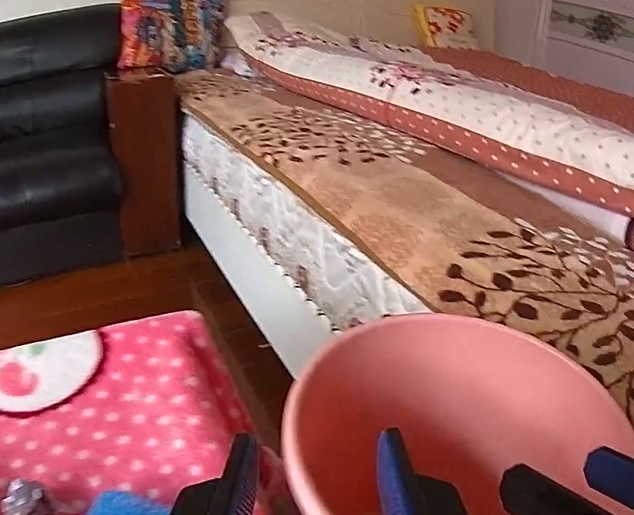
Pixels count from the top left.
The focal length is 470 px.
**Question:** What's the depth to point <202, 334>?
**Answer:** 346 millimeters

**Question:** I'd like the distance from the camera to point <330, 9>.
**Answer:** 1881 millimeters

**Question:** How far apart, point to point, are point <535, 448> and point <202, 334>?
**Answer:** 263 millimeters

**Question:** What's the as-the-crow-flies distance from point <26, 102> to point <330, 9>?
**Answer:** 1290 millimeters

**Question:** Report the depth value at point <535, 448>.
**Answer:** 294 millimeters

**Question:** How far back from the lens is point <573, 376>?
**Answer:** 301 millimeters

